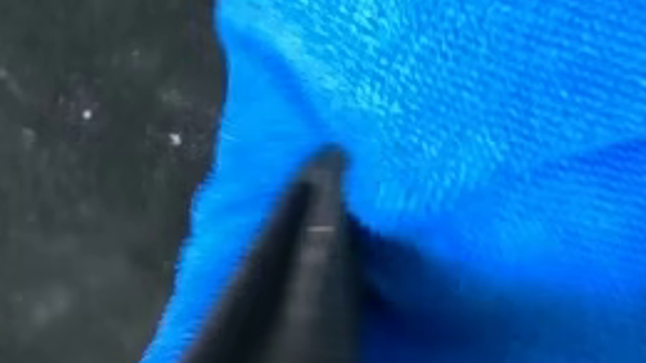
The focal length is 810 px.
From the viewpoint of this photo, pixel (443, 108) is eighty-eight millimetres away.
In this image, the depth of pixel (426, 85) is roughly eighty-eight millimetres.
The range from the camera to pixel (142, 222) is one hundred twenty-eight millimetres.
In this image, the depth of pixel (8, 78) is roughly one hundred twenty-one millimetres.
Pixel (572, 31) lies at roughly eighty-three millimetres from the camera.
